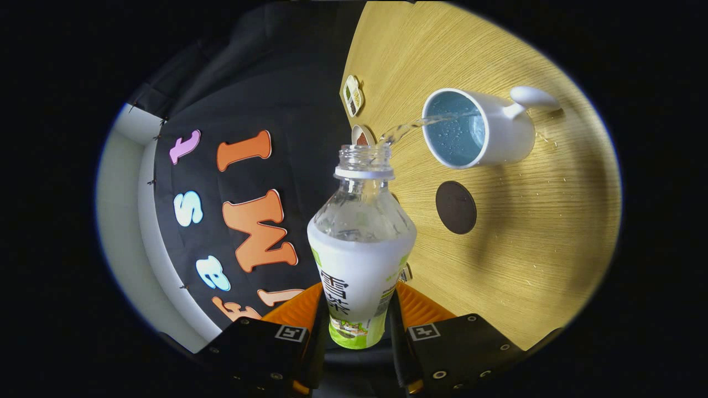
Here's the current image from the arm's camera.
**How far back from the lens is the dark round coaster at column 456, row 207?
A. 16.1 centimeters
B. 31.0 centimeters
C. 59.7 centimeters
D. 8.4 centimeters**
B

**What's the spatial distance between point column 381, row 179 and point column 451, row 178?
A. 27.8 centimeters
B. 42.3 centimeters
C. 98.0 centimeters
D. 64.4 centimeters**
A

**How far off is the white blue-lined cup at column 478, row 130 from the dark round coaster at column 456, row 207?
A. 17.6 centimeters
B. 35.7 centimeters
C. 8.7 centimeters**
A

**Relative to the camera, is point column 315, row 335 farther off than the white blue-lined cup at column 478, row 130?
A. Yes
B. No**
B

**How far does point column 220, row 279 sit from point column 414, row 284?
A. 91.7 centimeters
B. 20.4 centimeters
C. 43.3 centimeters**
A

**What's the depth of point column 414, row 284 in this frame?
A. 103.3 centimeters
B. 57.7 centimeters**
B

